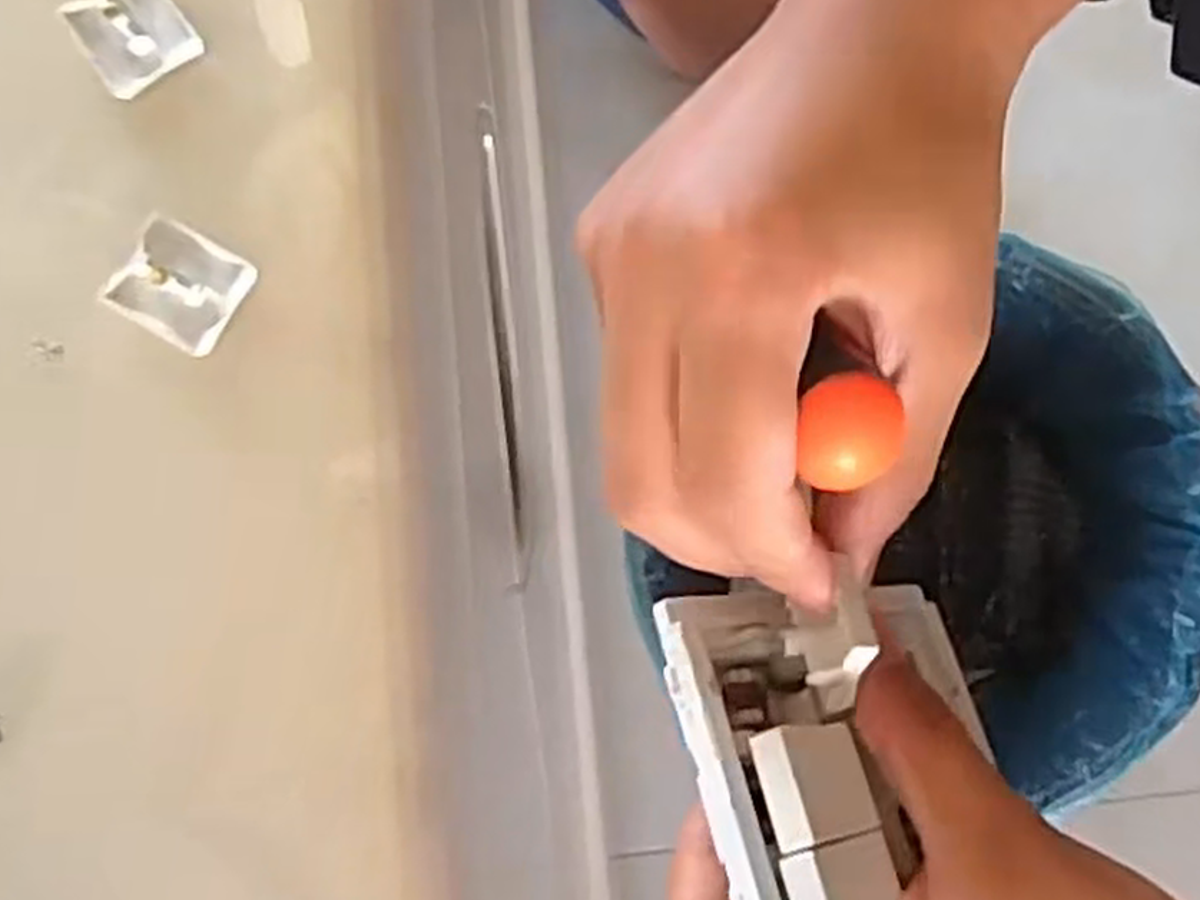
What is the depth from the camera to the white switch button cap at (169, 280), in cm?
30.7
